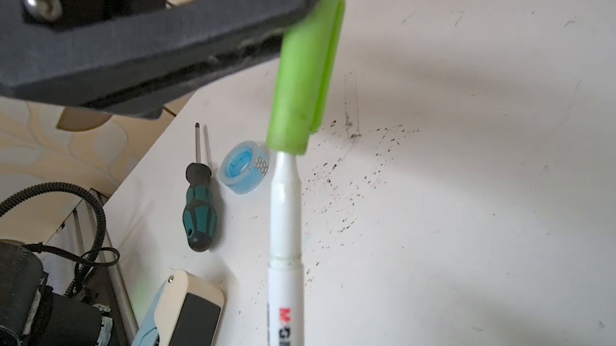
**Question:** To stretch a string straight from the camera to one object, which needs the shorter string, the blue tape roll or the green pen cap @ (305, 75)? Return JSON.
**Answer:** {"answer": "the green pen cap"}

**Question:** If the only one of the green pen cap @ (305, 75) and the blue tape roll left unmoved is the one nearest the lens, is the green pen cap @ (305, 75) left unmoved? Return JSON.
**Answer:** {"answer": "yes"}

